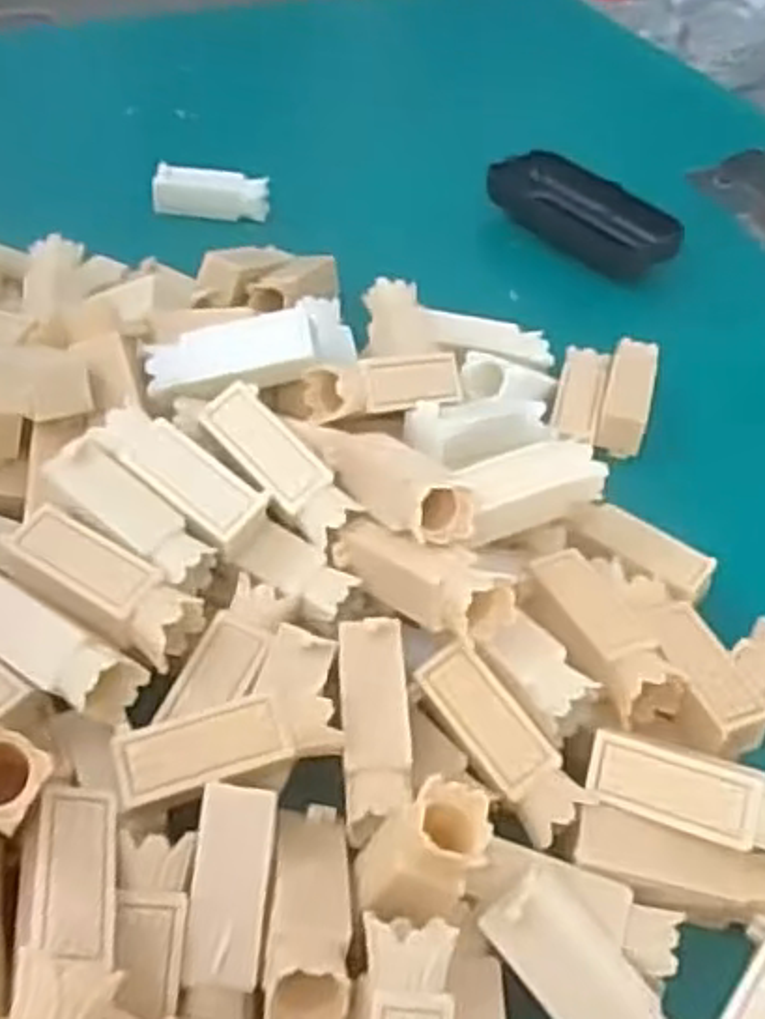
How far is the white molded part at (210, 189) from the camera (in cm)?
60.1
